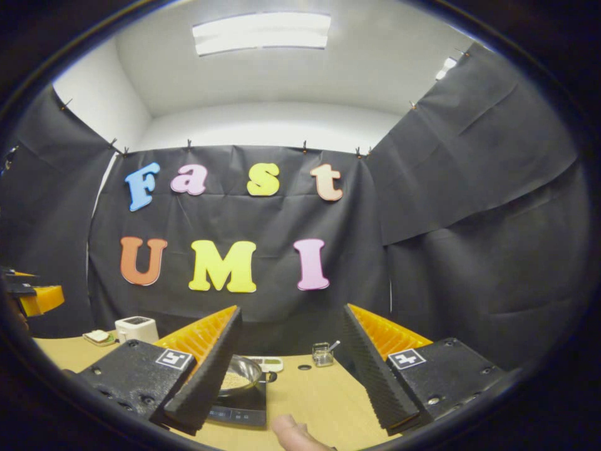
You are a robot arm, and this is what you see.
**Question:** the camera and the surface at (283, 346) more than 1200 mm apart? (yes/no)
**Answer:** no

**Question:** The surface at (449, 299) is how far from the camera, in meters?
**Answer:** Close to 0.562 m.

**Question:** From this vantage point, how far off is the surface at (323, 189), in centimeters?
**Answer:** Approximately 114.8 cm.

